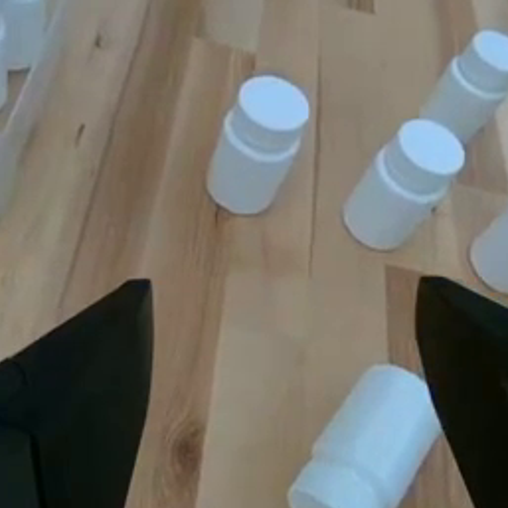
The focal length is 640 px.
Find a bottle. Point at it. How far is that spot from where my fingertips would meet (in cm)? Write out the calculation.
Where the fingertips would meet: at (293, 308), depth ≈ 11.0 cm
Bottle: at (402, 188), depth ≈ 32.2 cm
Ahead = object depth - fingertip depth = 32.2 - 11.0 = 21.2 cm
Right of the fingertips ≈ 7.4 cm
Down from the fingertips ≈ -2.3 cm
Straight-line distance = sqrt(ahead^2 + right^2 + down^2) = sqrt(21.2^2 + 7.4^2 + (-2.3)^2) = 22.6 cm
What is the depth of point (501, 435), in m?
0.079
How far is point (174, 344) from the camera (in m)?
0.300
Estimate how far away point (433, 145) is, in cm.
31.9
